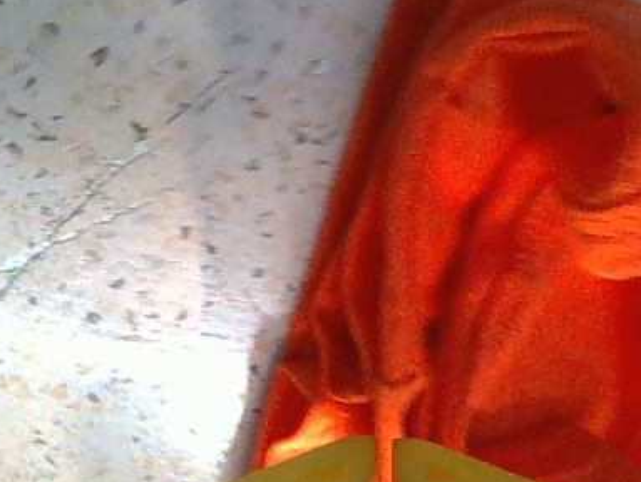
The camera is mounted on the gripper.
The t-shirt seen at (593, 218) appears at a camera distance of 10 cm.
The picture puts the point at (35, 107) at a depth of 12 cm.
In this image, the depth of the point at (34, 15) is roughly 11 cm.
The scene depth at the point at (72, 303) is 14 cm.
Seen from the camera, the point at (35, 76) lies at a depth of 12 cm.
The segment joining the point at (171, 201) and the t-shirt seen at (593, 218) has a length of 8 cm.
